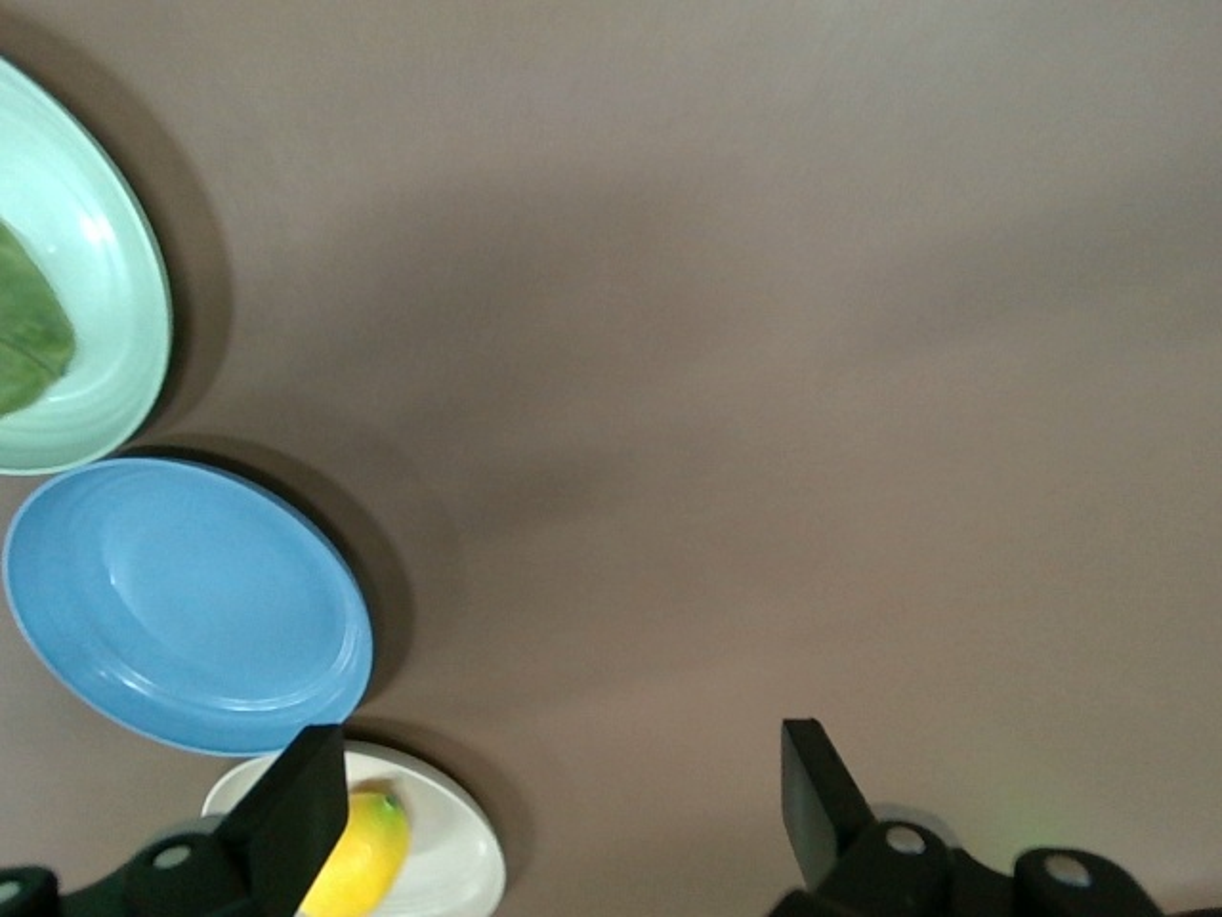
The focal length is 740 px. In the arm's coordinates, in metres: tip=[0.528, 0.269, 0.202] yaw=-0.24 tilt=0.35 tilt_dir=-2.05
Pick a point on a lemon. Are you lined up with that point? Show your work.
Lemon: at (358, 874)
Spot straight below the gripper: (624, 393)
Error right in the picture ≈ -0.155 m
Error up in the picture ≈ -0.281 m
Picture right, in the arm's axes = (cos(yaw), sin(yaw)) = (cos(-0.24), sin(-0.24)) = (0.971, -0.238)
Picture up, in the arm's axes = (-sin(yaw), cos(yaw)) = (0.238, 0.971)
Move = error right × picture right + error up × picture up = -0.155 × (0.971, -0.238) + (-0.281) × (0.238, 0.971) = (-0.217, -0.236) m
Goal = tip + move = (0.528, 0.269) + (-0.217, -0.236) = (0.311, 0.033) m
Length of the move = √((-0.217)² + (-0.236)²) = 0.321 m
Lined up (within 0.02 m)? 0.321 ≥ 0.02, so no
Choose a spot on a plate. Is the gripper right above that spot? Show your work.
Plate: at (180, 597)
Spot straight below the gripper: (624, 393)
Error right in the picture ≈ -0.248 m
Error up in the picture ≈ -0.118 m
Picture right, in the arm's axes = (cos(yaw), sin(yaw)) = (cos(-0.24), sin(-0.24)) = (0.971, -0.238)
Picture up, in the arm's axes = (-sin(yaw), cos(yaw)) = (0.238, 0.971)
Move = error right × picture right + error up × picture up = -0.248 × (0.971, -0.238) + (-0.118) × (0.238, 0.971) = (-0.269, -0.056) m
Goal = tip + move = (0.528, 0.269) + (-0.269, -0.056) = (0.259, 0.213) m
Length of the move = √((-0.269)² + (-0.056)²) = 0.275 m
Lined up (within 0.02 m)? 0.275 ≥ 0.02, so no
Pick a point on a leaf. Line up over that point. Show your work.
Leaf: at (35, 329)
Spot straight below the gripper: (624, 393)
Error right in the picture ≈ -0.265 m
Error up in the picture ≈ 0.037 m
Picture right, in the arm's axes = (cos(yaw), sin(yaw)) = (cos(-0.24), sin(-0.24)) = (0.971, -0.238)
Picture up, in the arm's axes = (-sin(yaw), cos(yaw)) = (0.238, 0.971)
Move = error right × picture right + error up × picture up = -0.265 × (0.971, -0.238) + 0.037 × (0.238, 0.971) = (-0.249, 0.099) m
Goal = tip + move = (0.528, 0.269) + (-0.249, 0.099) = (0.279, 0.368) m
Length of the move = √((-0.249)² + 0.099²) = 0.268 m
Lined up to begin with (within 0.02 m)? 0.268 ≥ 0.02, so no
